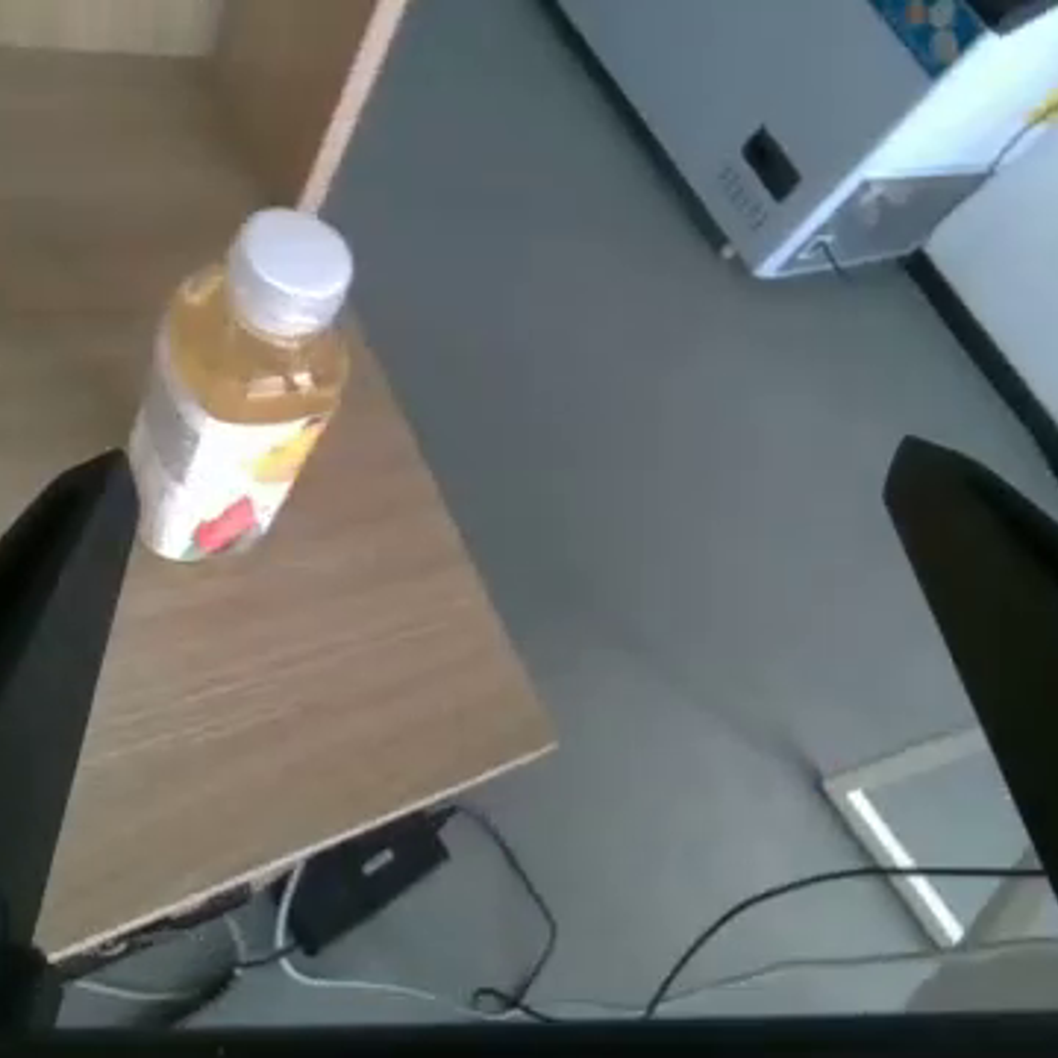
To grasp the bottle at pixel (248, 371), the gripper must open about 6.8 centimeters.
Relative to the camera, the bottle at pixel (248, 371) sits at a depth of 33.5 centimeters.
